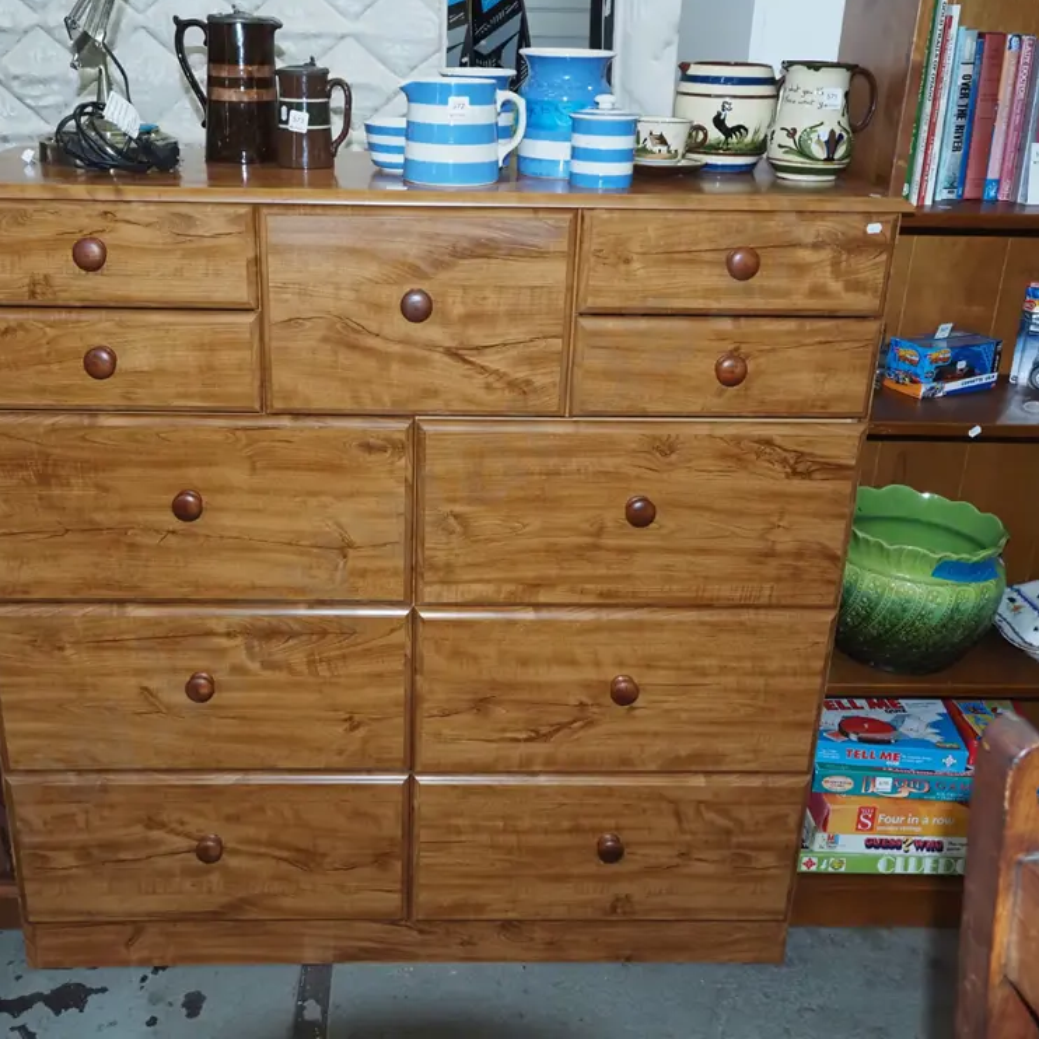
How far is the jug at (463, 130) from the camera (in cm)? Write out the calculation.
Endpoints: (405, 130), (525, 130)
Physical size ≈ 15.3 cm
Size in pixels = 525 - 405 = 120 px
Focal length ≈ 1240 px
Distance from the camera = focal length * physical size / size in pixels = 1240 * 15.3 / 120 = 158.1 cm
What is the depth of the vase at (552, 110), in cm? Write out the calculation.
Endpoints: (565, 48), (565, 180)
Physical size ≈ 17.5 cm
Size in pixels = 180 - 48 = 132 px
Distance from the camera = focal length * physical size / size in pixels = 1240 * 17.5 / 132 = 164.4 cm
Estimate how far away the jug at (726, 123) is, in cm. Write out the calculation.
Endpoints: (726, 62), (726, 172)
Physical size ≈ 15.0 cm
Size in pixels = 172 - 62 = 110 px
Distance from the camera = focal length * physical size / size in pixels = 1240 * 15.0 / 110 = 169.1 cm
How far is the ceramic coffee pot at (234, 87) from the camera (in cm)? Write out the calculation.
Endpoints: (235, 9), (234, 164)
Physical size ≈ 21.4 cm
Size in pixels = sqrt((235 - 234)^2 + (164 - 9)^2) = 155 px
Distance from the camera = focal length * physical size / size in pixels = 1240 * 21.4 / 155 = 171.2 cm
